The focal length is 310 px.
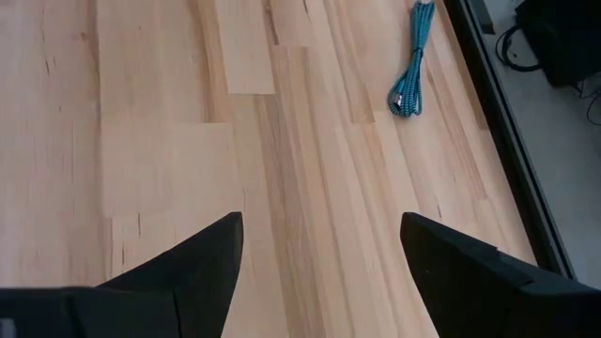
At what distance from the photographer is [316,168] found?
0.262 metres

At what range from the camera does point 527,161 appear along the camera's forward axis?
0.333 metres

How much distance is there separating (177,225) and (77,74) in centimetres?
13.2

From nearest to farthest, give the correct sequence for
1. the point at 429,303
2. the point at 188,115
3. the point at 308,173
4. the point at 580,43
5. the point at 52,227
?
the point at 429,303 → the point at 52,227 → the point at 188,115 → the point at 308,173 → the point at 580,43

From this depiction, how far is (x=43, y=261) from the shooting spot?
0.183 metres

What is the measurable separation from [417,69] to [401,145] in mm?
87

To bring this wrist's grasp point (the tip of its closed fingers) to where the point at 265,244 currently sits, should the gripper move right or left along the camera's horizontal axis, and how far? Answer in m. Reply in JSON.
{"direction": "left", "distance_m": 0.036}

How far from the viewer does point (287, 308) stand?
0.222m

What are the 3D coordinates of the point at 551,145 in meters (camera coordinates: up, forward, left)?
(0.148, 1.730, -1.448)

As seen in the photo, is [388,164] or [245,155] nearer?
[245,155]

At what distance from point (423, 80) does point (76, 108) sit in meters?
0.325

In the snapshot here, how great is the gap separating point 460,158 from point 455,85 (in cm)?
9.1

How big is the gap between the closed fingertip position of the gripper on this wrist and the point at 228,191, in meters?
0.138

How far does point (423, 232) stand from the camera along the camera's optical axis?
91 mm

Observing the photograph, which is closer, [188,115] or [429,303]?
[429,303]

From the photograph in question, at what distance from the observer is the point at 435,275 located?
0.281ft

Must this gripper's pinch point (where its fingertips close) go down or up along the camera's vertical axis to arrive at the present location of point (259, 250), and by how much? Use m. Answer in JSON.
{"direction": "down", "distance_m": 0.040}

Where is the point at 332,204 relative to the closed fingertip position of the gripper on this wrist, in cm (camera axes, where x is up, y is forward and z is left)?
(-0.9, 14.8, -1.8)

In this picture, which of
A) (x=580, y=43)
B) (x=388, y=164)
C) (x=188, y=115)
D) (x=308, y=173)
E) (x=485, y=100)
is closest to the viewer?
(x=188, y=115)

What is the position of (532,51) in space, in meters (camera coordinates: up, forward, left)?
(0.730, 1.825, -1.414)

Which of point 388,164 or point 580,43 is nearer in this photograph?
point 388,164

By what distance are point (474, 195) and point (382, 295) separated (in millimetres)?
152

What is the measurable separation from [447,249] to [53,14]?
0.299 meters

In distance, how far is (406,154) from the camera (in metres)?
0.299

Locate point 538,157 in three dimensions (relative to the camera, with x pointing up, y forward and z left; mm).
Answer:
(81, 1670, -1325)

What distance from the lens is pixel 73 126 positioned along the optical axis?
0.209 metres

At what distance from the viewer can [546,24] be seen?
5.631 ft
